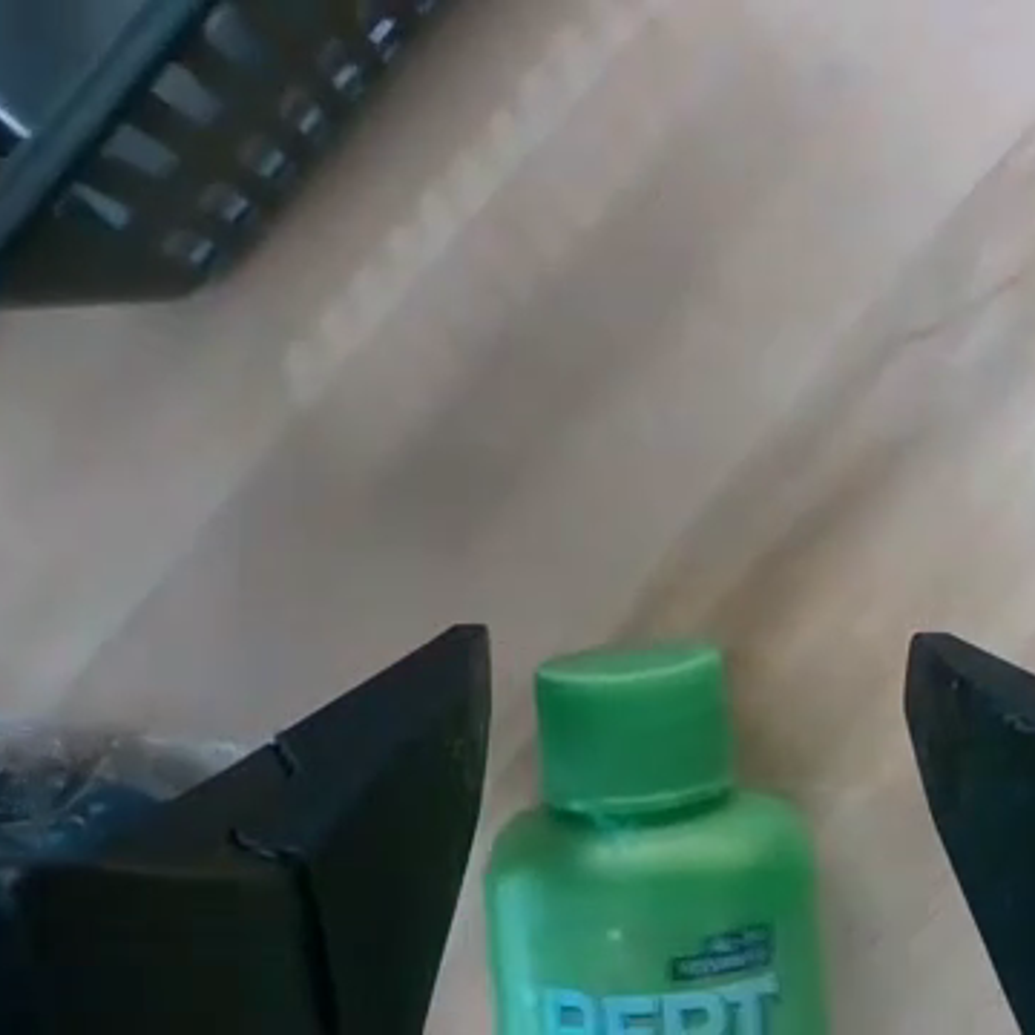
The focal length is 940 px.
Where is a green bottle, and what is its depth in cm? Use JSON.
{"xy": [648, 878], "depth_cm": 9.4}
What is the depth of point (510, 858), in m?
0.102
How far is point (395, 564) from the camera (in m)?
0.120
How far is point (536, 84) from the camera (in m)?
0.119
